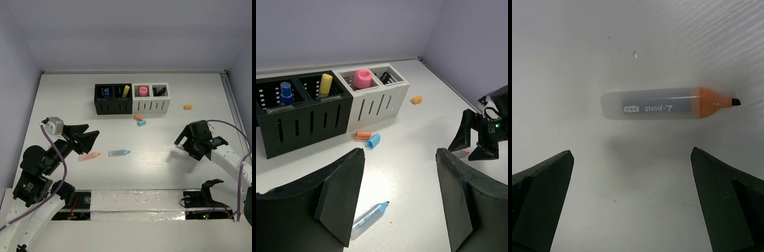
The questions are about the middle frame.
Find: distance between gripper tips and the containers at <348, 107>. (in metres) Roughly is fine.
Approximately 0.36 m.

